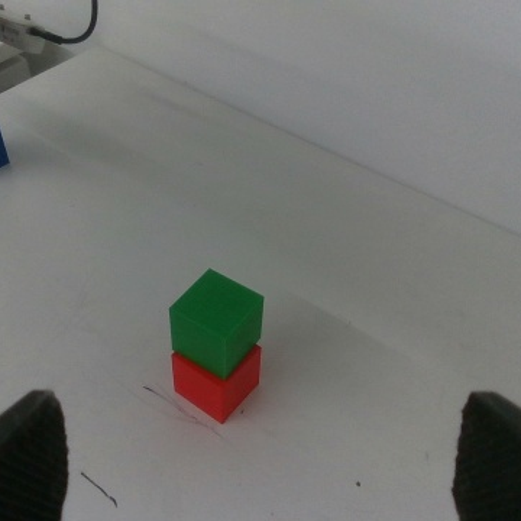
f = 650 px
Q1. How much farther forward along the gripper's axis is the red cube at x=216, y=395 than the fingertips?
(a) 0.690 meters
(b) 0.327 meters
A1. b

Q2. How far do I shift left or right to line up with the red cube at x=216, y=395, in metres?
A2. Left by 0.016 meters.

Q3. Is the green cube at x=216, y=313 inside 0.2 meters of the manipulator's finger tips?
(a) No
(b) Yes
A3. a

